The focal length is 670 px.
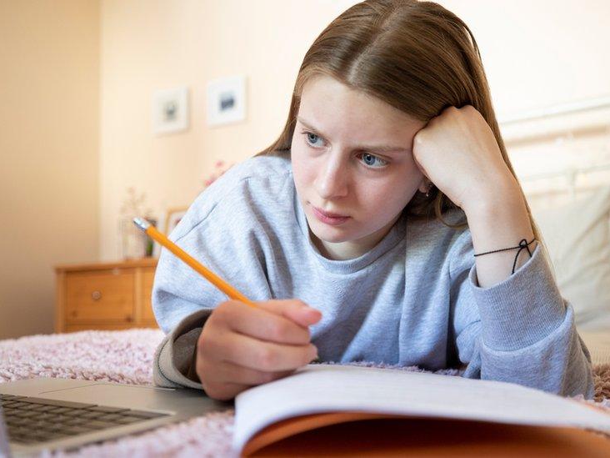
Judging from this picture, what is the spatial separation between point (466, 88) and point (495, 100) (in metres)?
1.48

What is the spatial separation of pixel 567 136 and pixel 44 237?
7.46 feet

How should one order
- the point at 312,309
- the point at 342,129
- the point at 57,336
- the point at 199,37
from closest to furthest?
the point at 312,309 → the point at 342,129 → the point at 57,336 → the point at 199,37

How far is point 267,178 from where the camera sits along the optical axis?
39.6 inches

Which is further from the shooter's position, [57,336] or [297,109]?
[57,336]

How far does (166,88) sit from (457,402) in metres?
2.96

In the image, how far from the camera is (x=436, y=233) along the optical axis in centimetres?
93

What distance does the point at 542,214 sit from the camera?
74.8 inches

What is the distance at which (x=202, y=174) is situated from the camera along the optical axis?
3.02 m

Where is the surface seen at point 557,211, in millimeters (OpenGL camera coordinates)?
(705, 49, -1869)

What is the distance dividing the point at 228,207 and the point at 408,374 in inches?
18.0

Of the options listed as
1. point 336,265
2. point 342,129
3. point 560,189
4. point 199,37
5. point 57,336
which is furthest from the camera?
point 199,37

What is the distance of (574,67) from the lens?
7.00 ft

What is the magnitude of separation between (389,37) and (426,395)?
19.7 inches

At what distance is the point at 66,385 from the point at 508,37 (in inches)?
79.2

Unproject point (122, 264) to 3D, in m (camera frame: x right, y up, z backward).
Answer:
(-0.71, -0.14, -2.63)

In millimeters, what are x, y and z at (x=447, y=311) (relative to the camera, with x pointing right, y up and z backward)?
(193, -112, -908)

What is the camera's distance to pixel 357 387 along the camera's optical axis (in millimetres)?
434

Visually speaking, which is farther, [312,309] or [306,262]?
[306,262]

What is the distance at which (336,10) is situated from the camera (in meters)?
2.67

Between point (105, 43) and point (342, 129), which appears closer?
point (342, 129)

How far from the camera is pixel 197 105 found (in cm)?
306

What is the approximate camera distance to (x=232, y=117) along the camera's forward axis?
294 centimetres
